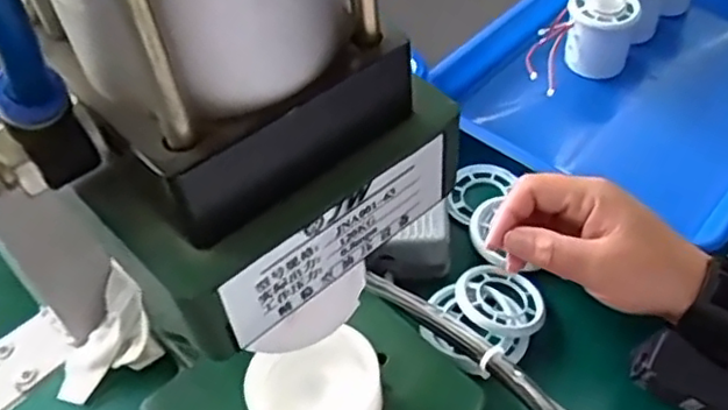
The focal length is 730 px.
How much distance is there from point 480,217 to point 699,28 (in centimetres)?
34.7

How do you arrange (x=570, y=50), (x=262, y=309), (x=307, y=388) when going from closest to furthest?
(x=262, y=309), (x=307, y=388), (x=570, y=50)

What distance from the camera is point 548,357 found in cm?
43.3

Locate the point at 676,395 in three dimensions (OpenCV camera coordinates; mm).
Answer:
(166, 102, 370)

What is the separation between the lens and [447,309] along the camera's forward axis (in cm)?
44.3

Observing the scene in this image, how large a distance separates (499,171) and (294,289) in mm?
341

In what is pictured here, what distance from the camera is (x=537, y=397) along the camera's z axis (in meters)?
0.375

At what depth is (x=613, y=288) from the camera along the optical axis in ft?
1.277

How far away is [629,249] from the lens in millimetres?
384

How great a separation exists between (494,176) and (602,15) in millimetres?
163

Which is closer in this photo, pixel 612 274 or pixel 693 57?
pixel 612 274

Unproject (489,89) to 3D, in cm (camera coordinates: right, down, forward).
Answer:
(10.6, -9.8, 61.2)

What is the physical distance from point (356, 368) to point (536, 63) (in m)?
0.364

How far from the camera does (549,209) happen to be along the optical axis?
0.407 m

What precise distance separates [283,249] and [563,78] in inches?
18.25

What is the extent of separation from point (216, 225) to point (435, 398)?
22.0 centimetres

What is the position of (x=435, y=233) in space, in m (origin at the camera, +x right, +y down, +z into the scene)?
(0.044, 0.017, 0.447)

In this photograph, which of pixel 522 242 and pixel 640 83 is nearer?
pixel 522 242

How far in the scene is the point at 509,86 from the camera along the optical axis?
24.31 inches

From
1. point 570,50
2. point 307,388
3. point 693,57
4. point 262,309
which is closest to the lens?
point 262,309

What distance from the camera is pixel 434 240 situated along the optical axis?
1.468ft

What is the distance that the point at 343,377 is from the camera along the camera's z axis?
365mm

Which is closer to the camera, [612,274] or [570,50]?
[612,274]
